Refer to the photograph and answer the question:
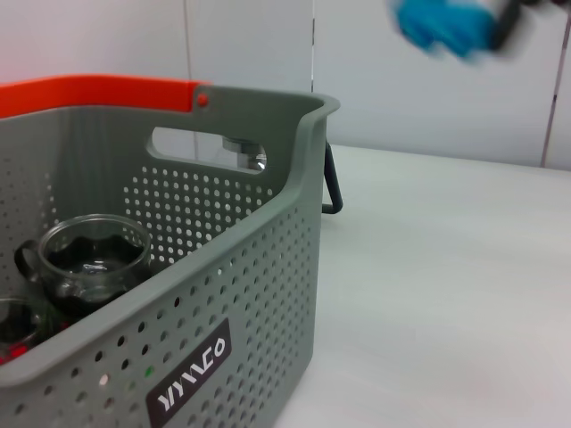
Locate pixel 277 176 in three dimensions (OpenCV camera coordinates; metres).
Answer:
(-0.002, -0.030, 0.401)

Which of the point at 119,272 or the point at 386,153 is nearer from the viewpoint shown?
the point at 119,272

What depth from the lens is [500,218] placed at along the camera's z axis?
2.153ft

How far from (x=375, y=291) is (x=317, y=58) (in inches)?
21.89

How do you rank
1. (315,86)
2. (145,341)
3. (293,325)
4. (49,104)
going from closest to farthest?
(145,341) < (293,325) < (49,104) < (315,86)

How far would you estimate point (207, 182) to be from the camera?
17.22 inches

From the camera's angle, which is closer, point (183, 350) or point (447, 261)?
point (183, 350)

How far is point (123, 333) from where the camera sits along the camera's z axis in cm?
19.7

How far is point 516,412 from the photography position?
1.169 ft

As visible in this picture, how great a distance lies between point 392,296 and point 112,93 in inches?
11.68

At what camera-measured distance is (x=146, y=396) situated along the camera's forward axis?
214 millimetres

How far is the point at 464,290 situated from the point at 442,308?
0.144ft

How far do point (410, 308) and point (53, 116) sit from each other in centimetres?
33.6

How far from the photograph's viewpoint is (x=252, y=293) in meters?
0.280

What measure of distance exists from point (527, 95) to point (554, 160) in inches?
4.30

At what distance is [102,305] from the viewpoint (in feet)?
1.209

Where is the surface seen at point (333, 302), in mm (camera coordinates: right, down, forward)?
(47, 76, 483)

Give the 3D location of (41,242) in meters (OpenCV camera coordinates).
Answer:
(-0.164, 0.018, 0.377)

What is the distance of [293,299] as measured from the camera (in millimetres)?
337

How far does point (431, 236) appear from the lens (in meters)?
0.608

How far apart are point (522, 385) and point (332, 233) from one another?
11.02 inches

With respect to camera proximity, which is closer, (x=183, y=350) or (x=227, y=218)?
(x=183, y=350)

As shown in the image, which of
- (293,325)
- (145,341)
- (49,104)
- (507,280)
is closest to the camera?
(145,341)
